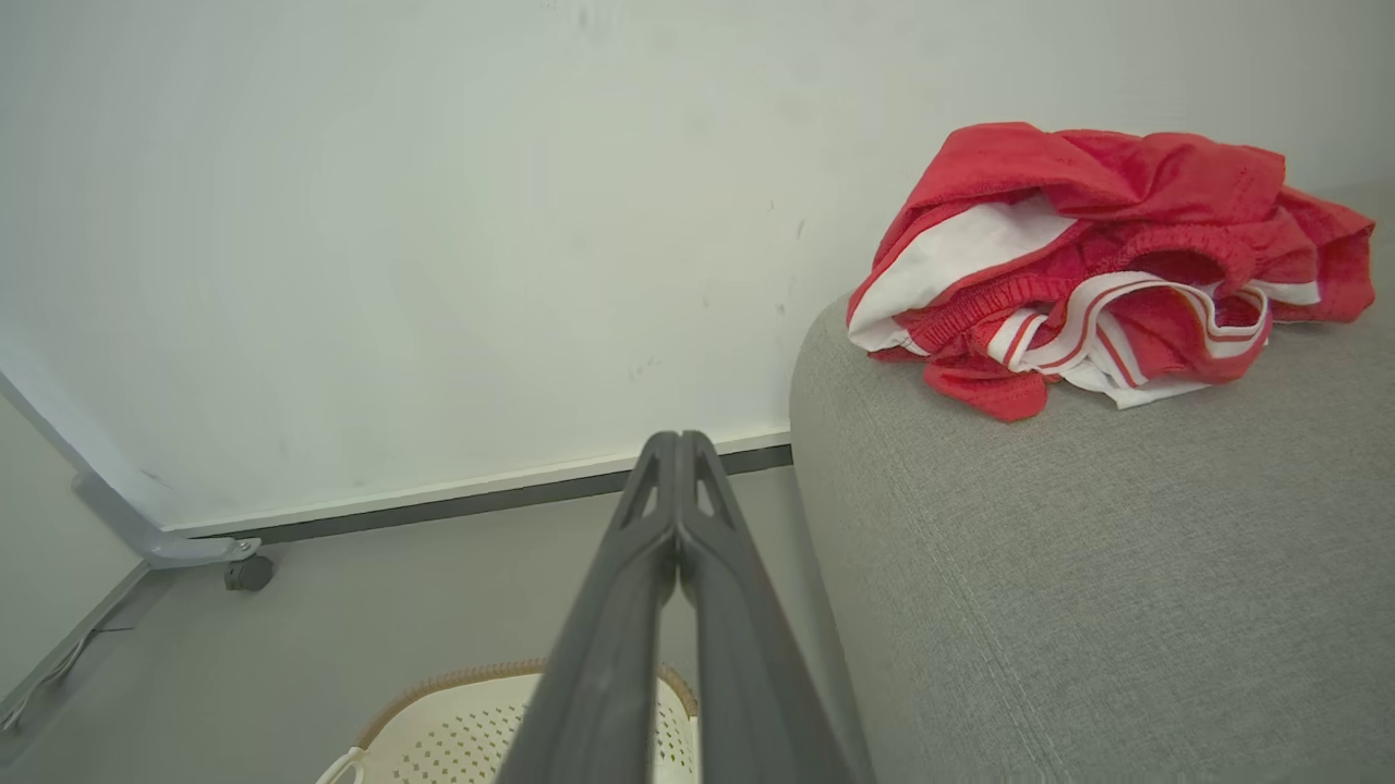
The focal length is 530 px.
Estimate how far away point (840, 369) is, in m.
0.42
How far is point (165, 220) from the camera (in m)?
0.60
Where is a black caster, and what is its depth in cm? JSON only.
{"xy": [249, 573], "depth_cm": 81.2}
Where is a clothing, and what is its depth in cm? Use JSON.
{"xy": [1096, 259], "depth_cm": 28.3}
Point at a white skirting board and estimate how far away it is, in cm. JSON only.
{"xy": [593, 466], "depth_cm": 80.8}
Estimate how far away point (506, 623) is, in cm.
69.6
